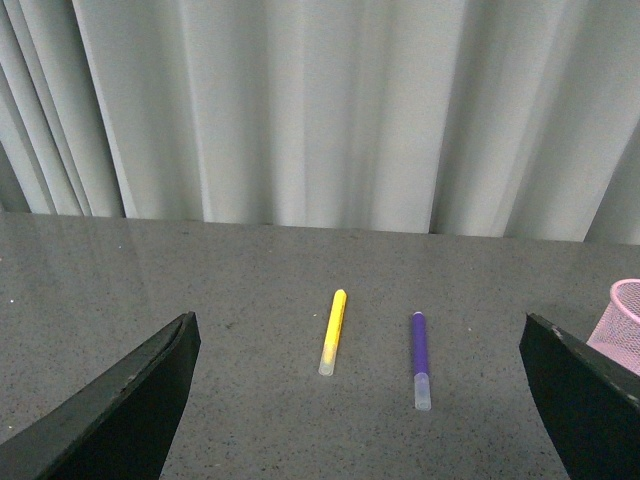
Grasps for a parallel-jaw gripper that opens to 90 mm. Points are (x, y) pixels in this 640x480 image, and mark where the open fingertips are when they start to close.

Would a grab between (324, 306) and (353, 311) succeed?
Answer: Yes

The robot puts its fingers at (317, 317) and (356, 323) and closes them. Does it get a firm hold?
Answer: Yes

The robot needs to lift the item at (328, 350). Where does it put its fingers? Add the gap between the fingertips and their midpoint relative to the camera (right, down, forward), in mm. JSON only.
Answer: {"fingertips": [[319, 326], [350, 331]], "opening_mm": 37, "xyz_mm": [18, 99, 474]}

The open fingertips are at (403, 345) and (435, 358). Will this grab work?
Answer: Yes

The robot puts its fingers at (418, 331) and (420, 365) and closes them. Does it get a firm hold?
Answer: No

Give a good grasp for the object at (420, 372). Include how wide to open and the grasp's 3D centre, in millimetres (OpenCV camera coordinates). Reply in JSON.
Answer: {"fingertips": [[403, 346], [435, 350]], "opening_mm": 36, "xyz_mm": [112, 116, 451]}

